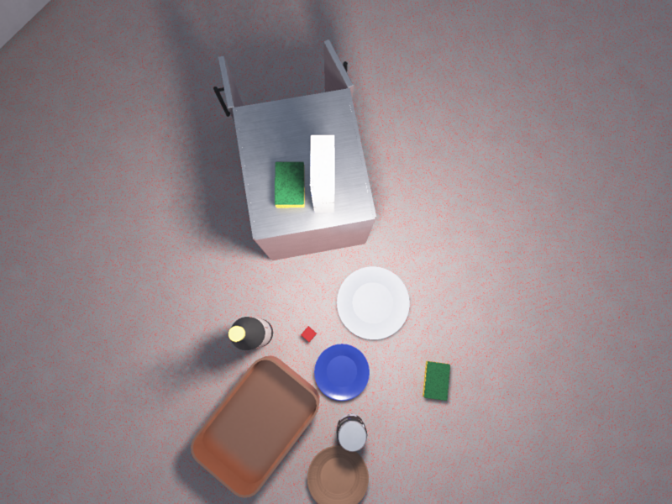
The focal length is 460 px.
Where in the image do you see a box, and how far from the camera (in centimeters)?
[322,172], 80.4 centimeters

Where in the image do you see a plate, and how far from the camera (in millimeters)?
(342,372), 1217 millimeters

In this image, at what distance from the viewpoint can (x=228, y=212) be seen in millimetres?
1291

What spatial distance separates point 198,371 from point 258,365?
0.518 feet

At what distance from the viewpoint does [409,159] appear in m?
1.322

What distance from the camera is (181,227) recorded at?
1.283 metres

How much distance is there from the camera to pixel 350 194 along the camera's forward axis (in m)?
0.998

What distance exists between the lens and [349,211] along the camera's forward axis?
99.2 cm

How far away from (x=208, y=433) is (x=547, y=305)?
0.959 meters

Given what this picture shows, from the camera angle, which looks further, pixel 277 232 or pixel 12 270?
pixel 12 270

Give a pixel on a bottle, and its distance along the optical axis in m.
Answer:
(250,333), 1.008 m

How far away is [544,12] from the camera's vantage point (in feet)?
4.608

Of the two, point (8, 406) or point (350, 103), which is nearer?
point (350, 103)

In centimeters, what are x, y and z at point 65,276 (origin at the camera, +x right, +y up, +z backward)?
(-73.4, -6.7, -125.7)

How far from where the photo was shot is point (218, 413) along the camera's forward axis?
1.192 m

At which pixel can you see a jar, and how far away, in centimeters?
[351,433], 110.5 centimeters

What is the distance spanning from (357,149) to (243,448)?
802 mm

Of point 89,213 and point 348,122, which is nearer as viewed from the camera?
point 348,122

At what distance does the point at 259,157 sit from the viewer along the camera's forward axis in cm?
101.0

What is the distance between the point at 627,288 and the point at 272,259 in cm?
97.3

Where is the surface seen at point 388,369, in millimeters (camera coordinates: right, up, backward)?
(139, -310, -1224)
